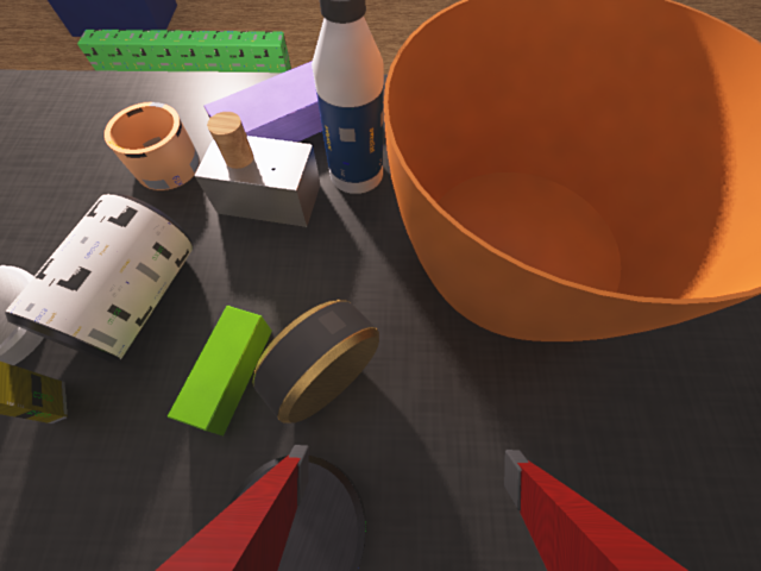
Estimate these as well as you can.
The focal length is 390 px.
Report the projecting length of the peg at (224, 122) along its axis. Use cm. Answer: 4
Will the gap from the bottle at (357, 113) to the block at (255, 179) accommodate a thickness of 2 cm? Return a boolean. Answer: false
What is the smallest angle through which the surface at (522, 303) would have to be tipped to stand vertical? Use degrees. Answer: 8
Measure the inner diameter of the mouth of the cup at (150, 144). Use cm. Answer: 6
